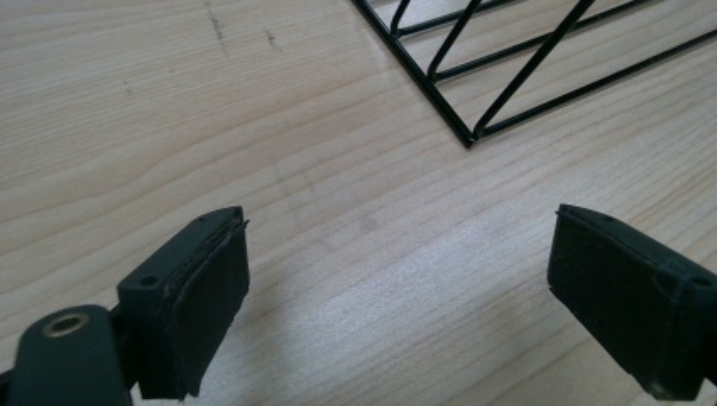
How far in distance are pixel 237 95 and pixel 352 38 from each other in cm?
5.9

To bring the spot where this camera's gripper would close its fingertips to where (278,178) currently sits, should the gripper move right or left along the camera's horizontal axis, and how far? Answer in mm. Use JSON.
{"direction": "left", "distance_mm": 39}

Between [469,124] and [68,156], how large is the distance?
0.15 m

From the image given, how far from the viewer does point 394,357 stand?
0.11 m

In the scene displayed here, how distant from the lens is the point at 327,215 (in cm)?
12.7

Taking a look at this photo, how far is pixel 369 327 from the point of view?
11.0 centimetres

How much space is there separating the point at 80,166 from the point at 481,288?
149 mm

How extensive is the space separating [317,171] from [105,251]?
7.5 centimetres

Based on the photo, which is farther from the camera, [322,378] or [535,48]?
[535,48]

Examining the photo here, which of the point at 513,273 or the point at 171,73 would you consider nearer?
the point at 513,273

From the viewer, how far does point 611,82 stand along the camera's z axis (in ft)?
0.52

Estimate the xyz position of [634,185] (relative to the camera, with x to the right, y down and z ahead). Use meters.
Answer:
(0.102, -0.007, 0.135)

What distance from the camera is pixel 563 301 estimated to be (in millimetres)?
95

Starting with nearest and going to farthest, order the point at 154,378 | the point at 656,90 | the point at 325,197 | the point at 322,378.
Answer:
the point at 154,378, the point at 322,378, the point at 325,197, the point at 656,90

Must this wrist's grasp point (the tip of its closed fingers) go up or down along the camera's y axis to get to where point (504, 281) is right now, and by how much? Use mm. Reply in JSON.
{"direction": "down", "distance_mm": 18}

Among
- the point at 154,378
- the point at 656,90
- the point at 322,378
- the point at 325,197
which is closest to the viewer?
the point at 154,378

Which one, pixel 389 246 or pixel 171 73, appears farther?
pixel 171 73

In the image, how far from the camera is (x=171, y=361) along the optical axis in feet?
0.20

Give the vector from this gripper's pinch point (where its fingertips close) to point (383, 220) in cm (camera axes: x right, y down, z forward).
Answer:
(-0.1, -0.1, 1.3)

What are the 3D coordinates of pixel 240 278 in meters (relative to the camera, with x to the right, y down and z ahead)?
(-0.028, 0.018, 0.088)

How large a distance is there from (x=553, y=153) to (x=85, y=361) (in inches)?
5.93

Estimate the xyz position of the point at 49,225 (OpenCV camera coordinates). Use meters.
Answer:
(-0.106, 0.008, 0.125)

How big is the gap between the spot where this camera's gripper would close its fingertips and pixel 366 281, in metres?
0.02

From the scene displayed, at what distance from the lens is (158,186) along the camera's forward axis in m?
0.13

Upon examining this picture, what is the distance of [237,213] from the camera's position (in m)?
0.09

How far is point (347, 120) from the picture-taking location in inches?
5.76

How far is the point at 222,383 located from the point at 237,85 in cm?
11.4
